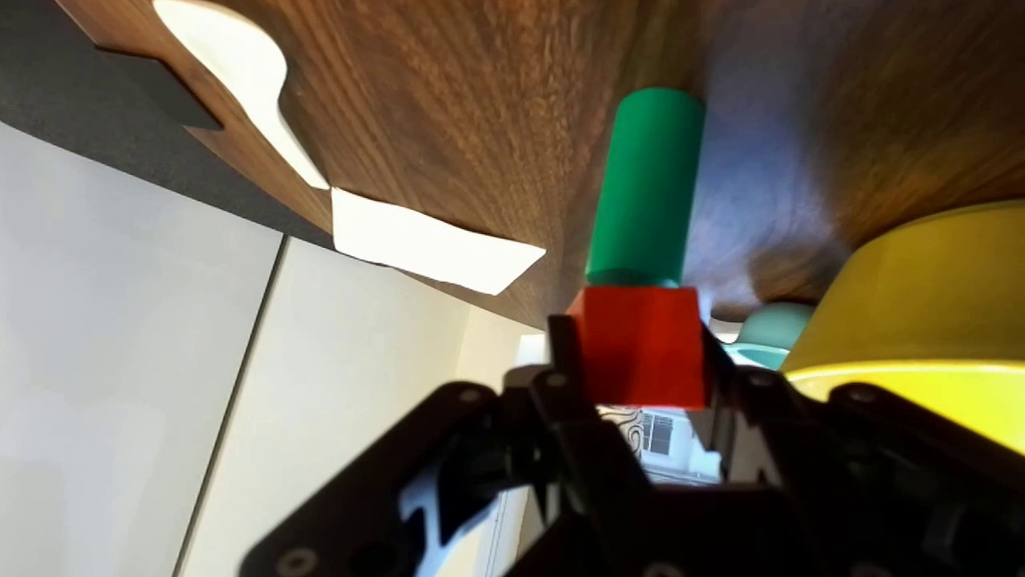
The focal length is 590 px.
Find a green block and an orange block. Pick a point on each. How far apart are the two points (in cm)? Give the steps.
Green block: at (650, 184), depth: about 17.4 cm
Orange block: at (641, 346), depth: about 14.3 cm
Gap in the image plane: about 4.6 cm
Depth gap = 17.4 - 14.3 = 3.1 cm
Distance = sqrt(gap in the image plane^2 + depth gap^2) = sqrt(4.6^2 + 3.1^2) = 5.5 cm
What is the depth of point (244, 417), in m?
1.435
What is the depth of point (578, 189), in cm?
26.1
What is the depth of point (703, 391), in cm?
13.9
